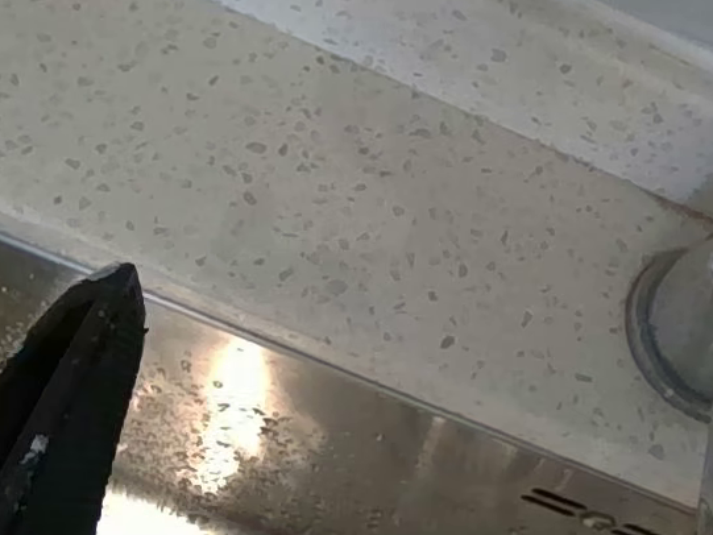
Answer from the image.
nearer the camera, the spot at pixel column 438, row 344 or the spot at pixel column 182, row 502: the spot at pixel column 438, row 344
the spot at pixel column 468, row 46 distance to camera: 26.6 centimetres
distance from the spot at pixel column 327, row 248 to the spot at pixel column 572, row 384: 8.7 centimetres
